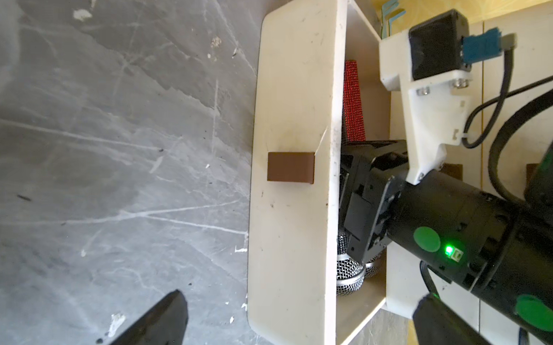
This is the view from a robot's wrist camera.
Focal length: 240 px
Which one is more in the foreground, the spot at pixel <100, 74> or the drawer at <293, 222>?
spot at pixel <100, 74>
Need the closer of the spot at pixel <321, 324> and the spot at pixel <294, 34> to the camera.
spot at pixel <321, 324>
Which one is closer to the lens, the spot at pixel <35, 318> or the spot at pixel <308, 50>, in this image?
spot at pixel <35, 318>
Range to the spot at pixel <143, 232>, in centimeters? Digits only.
14.7
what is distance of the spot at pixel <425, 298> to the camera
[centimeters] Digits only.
8.9
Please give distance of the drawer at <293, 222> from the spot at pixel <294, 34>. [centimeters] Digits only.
13.1
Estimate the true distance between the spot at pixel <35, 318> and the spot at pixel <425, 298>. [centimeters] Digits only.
16.6
